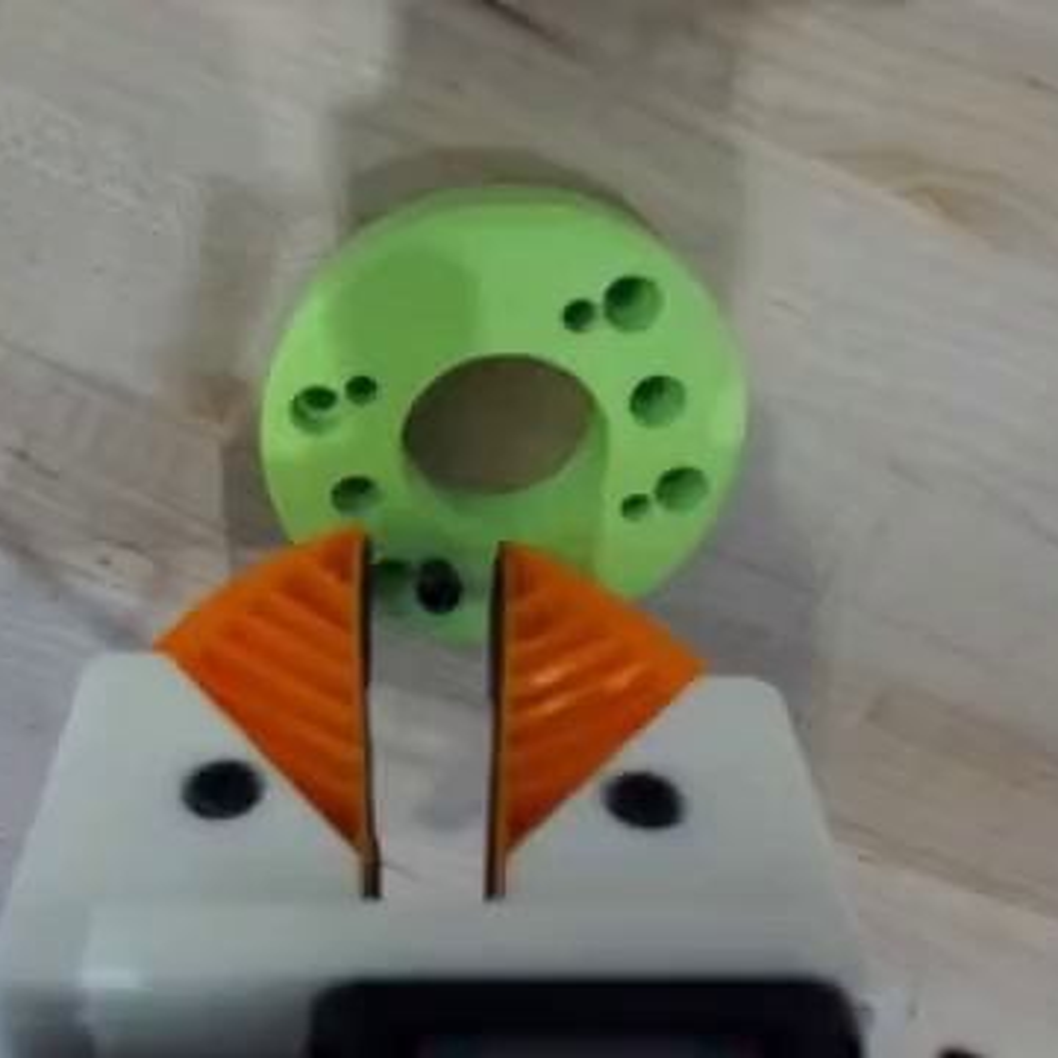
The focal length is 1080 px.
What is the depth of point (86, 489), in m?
0.224
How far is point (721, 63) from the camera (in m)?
0.186
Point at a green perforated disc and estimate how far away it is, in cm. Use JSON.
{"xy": [495, 274], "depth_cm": 18.2}
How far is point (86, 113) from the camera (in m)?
0.190
